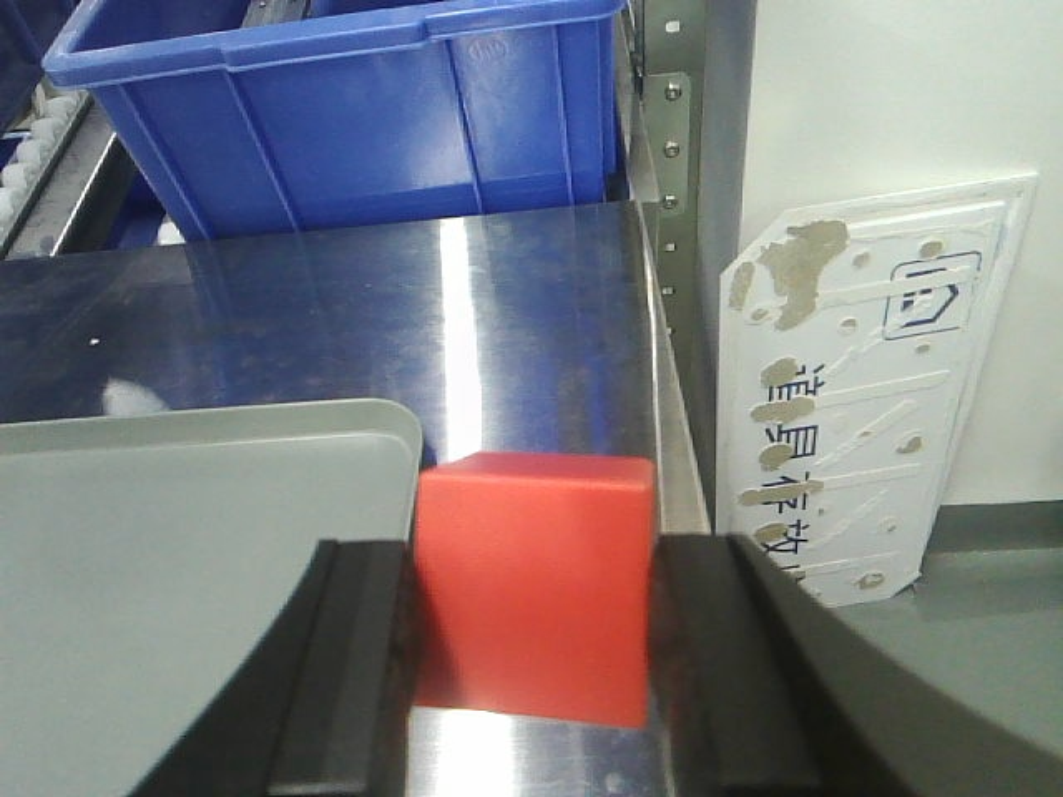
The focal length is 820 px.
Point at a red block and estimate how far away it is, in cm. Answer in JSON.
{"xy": [533, 543], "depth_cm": 11.0}
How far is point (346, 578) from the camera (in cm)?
10.2
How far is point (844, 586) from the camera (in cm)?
122.4
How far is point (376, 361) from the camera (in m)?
0.475
